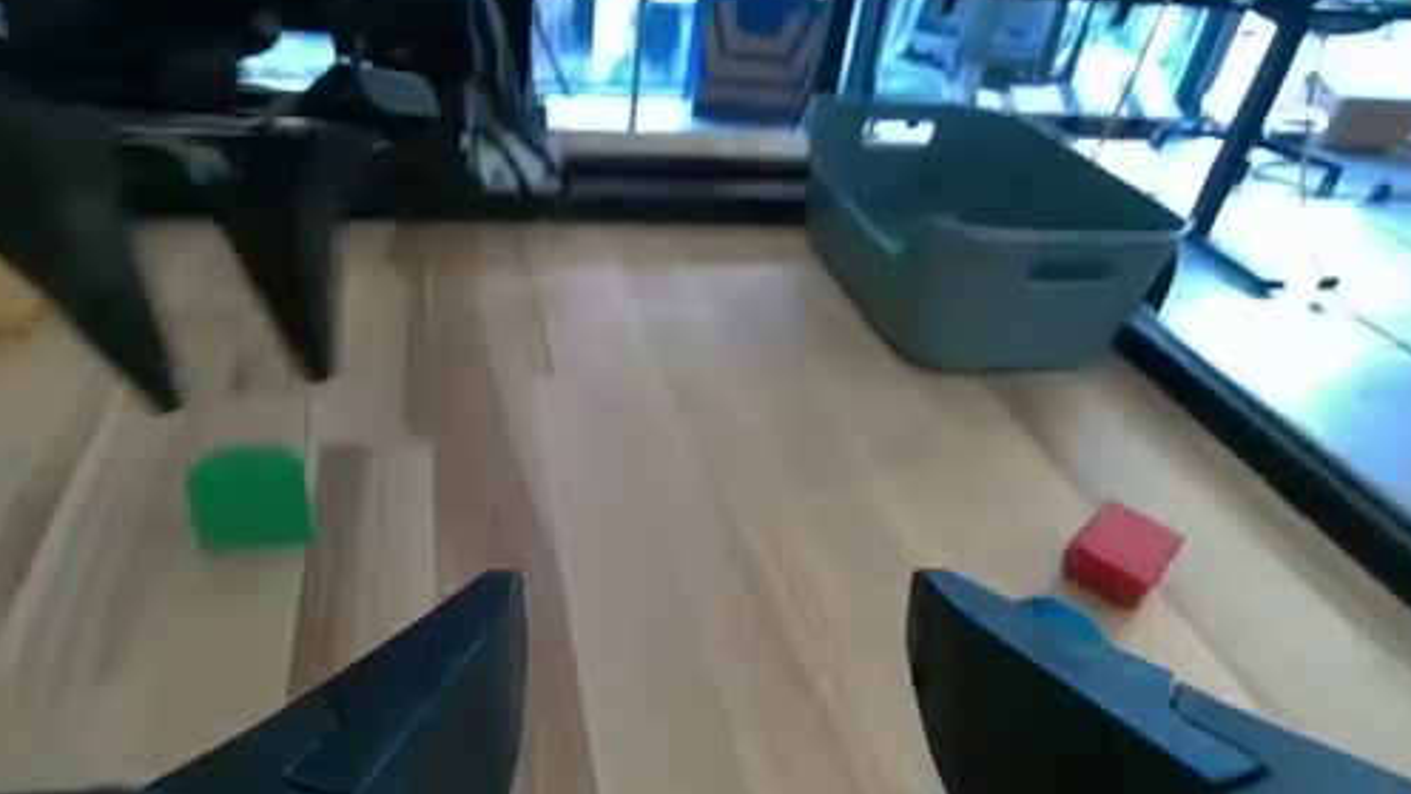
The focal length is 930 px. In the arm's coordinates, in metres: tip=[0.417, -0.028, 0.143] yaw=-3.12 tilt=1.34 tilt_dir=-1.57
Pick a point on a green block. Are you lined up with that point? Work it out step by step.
Green block: pixel (248, 493)
Where the gripper would land if lowered straight down: below the image
Error right in the image ≈ -0.131 m
Error up in the image ≈ 0.167 m
Image right, in the arm's axes = (cos(yaw), sin(yaw)) = (cos(-3.12), sin(-3.12)) = (-1.000, -0.022)
Image up, in the arm's axes = (-sin(yaw), cos(yaw)) = (0.022, -1.000)
Move = error right × image right + error up × image up = -0.131 × (-1.000, -0.022) + 0.167 × (0.022, -1.000) = (0.135, -0.164) m
Target = tip + move = (0.417, -0.028) + (0.135, -0.164) = (0.552, -0.192) m
Length of the move = √(0.135² + (-0.164)²) = 0.212 m
Lined up (within 0.02 m)? 0.212 ≥ 0.02, so no
